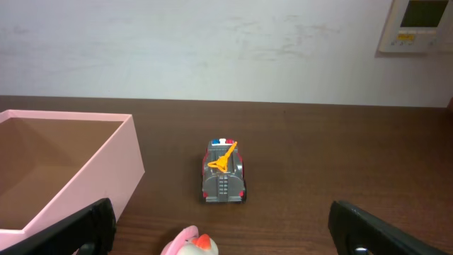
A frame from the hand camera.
### Is the pink-and-white duck toy on the left or right of the gripper as seen in the photo? Tell me briefly.
I'm going with left.

### Determine how far the end effector tips are from the box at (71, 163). A rough figure will do. Tell me briefly.
Close to 368 millimetres.

### on the wrist cam picture how far up or down is the pink-and-white duck toy from where the fingers aim
A rough figure will do. Tell me briefly.
Roughly 124 millimetres down.

### How far forward of the tool tip is the pink-and-white duck toy, along the tool axis? A rough figure will do. Tell me briefly.
Roughly 81 millimetres ahead of the tips.

